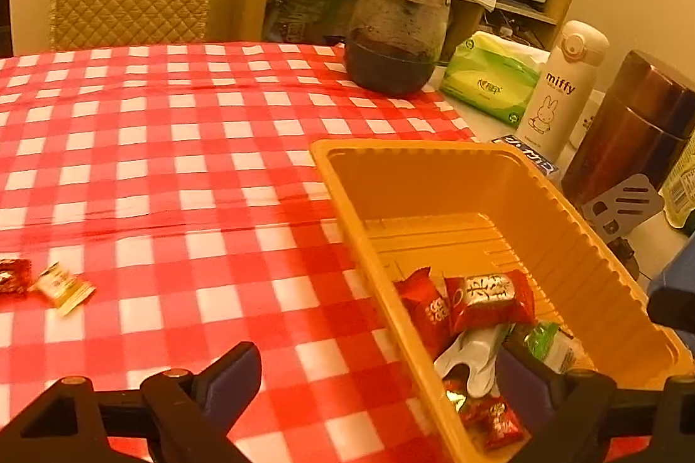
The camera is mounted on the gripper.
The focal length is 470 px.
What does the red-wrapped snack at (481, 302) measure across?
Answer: 3.4 cm
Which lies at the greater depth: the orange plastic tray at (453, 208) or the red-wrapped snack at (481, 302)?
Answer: The orange plastic tray
